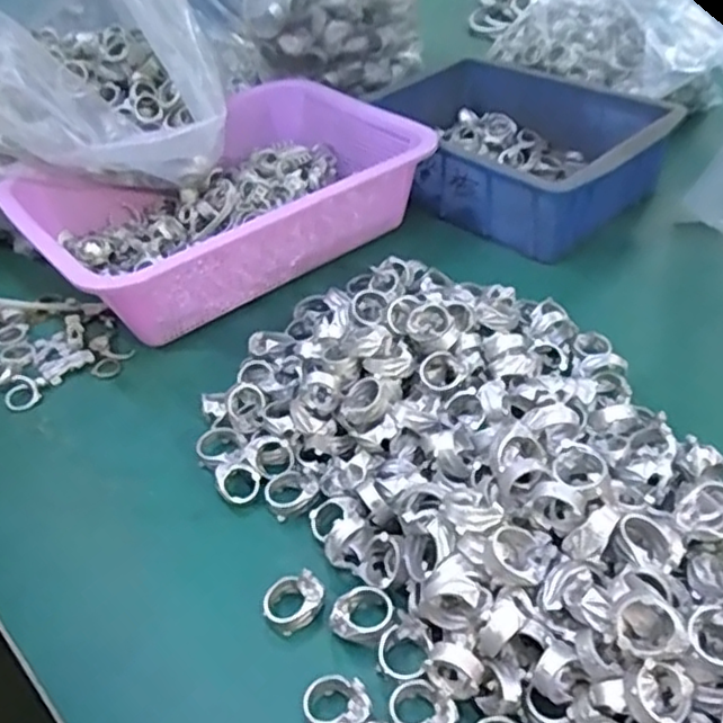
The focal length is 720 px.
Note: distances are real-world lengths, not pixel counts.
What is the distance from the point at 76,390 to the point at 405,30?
19.12 inches

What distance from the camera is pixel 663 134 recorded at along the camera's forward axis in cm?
56.6

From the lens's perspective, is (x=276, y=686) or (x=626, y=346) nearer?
(x=276, y=686)

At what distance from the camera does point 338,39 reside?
2.265ft

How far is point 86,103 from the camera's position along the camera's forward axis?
58.2 centimetres

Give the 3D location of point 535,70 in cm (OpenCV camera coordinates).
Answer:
(16.4, -27.5, 67.9)

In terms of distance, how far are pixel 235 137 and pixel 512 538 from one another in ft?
1.713

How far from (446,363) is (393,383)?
34 millimetres

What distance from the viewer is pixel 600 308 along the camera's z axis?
505 millimetres

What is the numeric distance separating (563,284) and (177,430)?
0.977 ft

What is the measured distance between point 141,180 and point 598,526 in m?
0.472

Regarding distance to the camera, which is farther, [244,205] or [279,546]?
[244,205]

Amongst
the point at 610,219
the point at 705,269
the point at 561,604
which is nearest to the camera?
the point at 561,604

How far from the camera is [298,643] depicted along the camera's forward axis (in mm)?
343

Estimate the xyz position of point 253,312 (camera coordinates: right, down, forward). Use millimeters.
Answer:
(-81, -37, 543)

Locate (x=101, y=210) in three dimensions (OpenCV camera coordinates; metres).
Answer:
(-0.223, -0.130, 0.617)

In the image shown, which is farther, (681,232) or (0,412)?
(681,232)

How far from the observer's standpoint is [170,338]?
0.512 meters

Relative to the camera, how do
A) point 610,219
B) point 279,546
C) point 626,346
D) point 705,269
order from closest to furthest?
point 279,546 → point 626,346 → point 705,269 → point 610,219

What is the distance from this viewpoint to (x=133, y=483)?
1.399 ft

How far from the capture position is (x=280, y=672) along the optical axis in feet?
1.094

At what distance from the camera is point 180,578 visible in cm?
37.6

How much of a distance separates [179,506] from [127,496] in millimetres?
35
